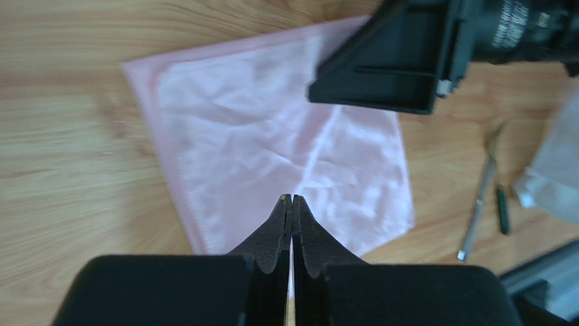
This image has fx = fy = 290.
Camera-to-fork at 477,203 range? about 41.3 centimetres
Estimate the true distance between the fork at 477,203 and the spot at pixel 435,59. about 31.6 centimetres
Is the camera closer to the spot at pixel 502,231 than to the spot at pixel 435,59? no
